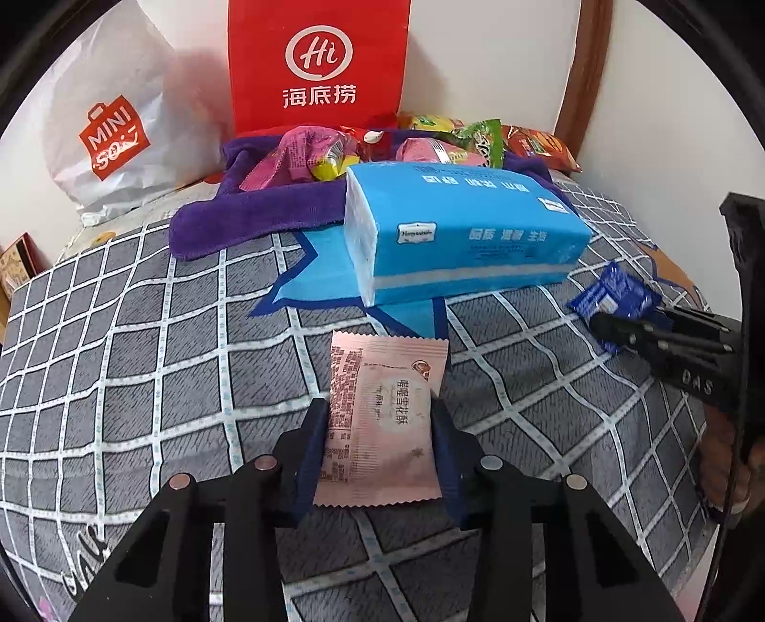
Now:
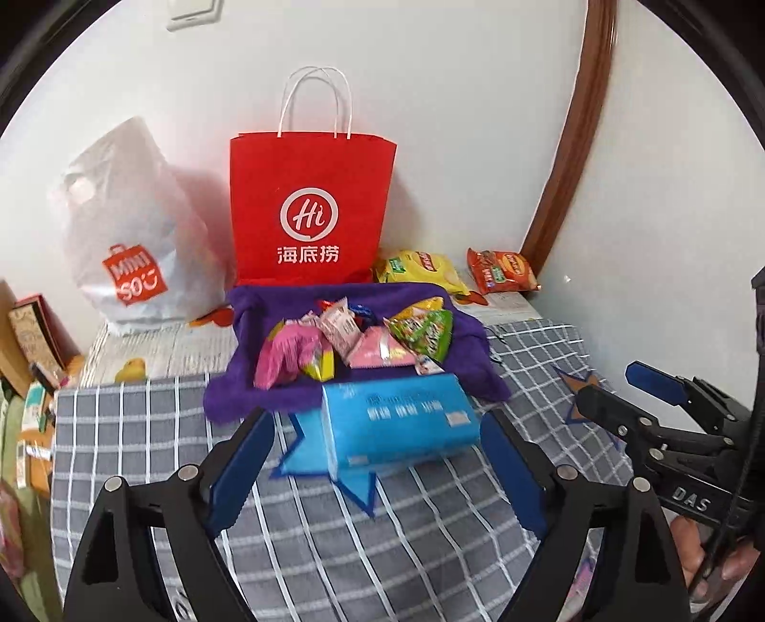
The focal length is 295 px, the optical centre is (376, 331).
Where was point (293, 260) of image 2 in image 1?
[302, 102]
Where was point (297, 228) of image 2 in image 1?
[305, 67]
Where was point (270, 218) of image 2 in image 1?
[274, 58]
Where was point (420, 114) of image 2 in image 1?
out of view
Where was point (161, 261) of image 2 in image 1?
[144, 111]
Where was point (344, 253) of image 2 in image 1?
[363, 93]
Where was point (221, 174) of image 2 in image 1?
[221, 48]
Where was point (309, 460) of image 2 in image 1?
[323, 286]
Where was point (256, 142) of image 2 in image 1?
out of view
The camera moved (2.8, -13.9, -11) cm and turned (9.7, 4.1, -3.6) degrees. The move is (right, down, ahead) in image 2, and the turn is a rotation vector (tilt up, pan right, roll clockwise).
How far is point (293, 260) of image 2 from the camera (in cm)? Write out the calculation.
Match in image 1: (302, 102)
Lens distortion: too large to triangulate
Depth by eye ≈ 43.5 cm
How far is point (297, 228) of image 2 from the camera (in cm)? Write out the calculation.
Match in image 1: (305, 67)
Lens distortion: too large to triangulate
Depth by eye ≈ 40.3 cm
